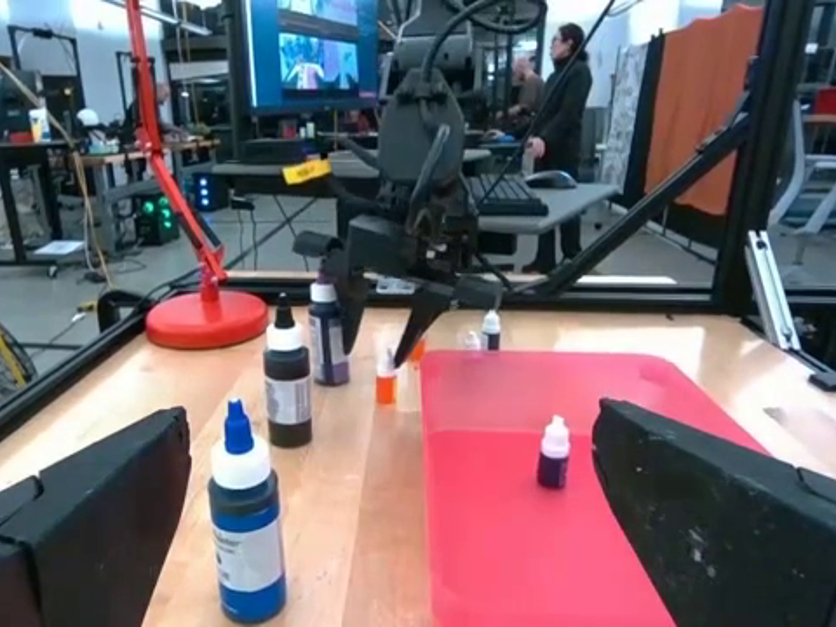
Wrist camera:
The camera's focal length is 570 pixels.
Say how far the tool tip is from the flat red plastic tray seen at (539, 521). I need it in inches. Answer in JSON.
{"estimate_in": 11.8}

